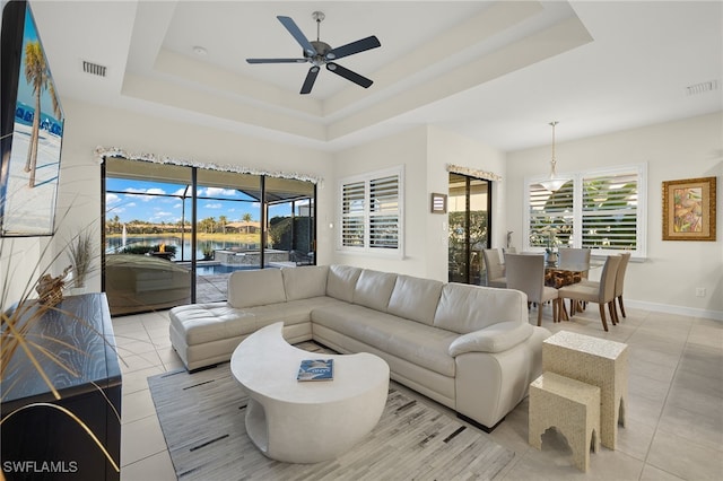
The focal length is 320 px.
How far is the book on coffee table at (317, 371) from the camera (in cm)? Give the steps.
Opposite edges: (298, 370), (333, 369)
True span: about 21.8 cm
Span in pixels = sqrt((333 - 298)^2 + (370 - 369)^2) = 35 px
Distance = focal length * true span / span in pixels = 320 * 21.8 / 35 = 199.3 cm
